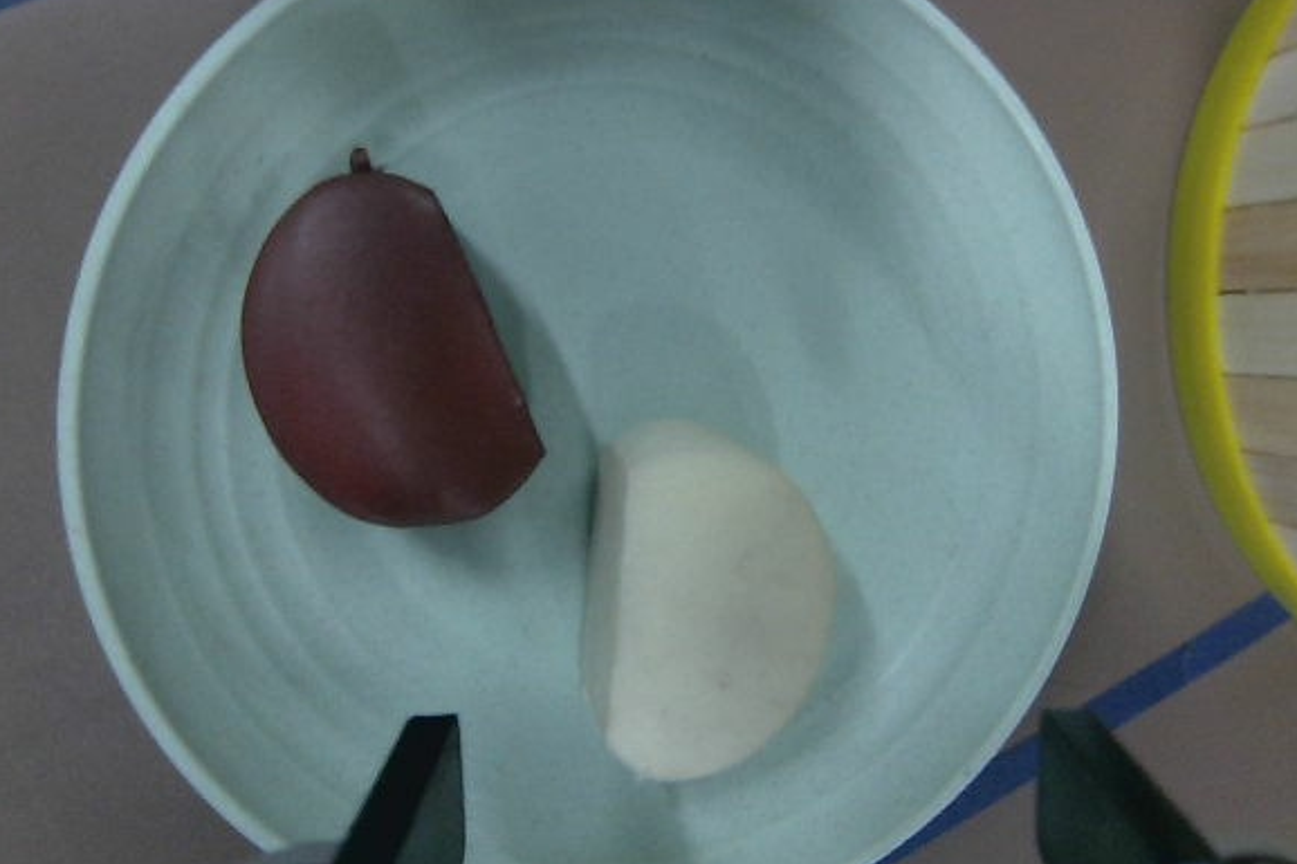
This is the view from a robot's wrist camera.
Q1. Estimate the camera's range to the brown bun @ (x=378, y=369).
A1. approx. 6.5in

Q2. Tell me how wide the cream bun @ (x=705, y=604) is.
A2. approx. 1.9in

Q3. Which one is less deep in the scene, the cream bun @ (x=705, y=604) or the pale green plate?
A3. the cream bun

